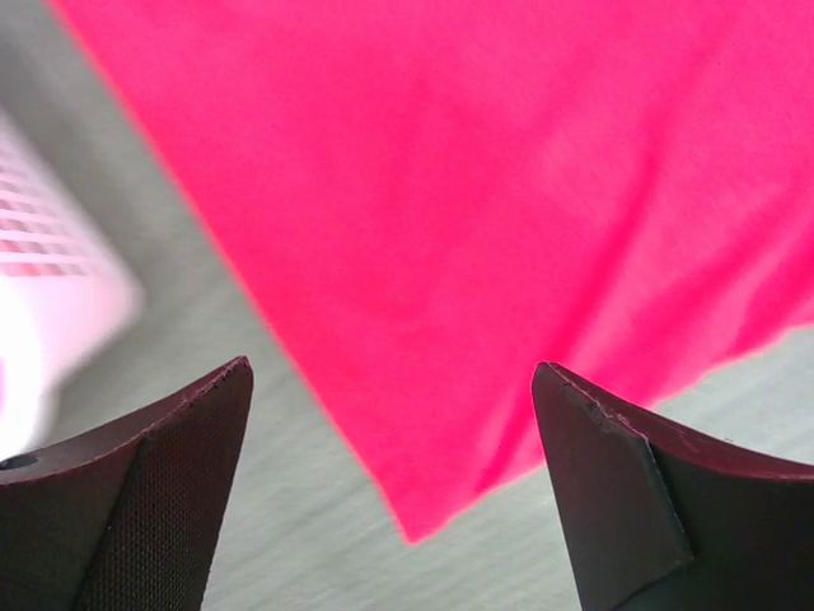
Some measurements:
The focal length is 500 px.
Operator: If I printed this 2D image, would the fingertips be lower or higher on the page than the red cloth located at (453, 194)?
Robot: lower
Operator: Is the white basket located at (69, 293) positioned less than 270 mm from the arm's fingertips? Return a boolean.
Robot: true
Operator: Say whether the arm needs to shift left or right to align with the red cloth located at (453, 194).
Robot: right
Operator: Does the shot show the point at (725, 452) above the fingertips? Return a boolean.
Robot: false
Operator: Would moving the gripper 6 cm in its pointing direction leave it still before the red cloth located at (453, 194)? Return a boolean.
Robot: true
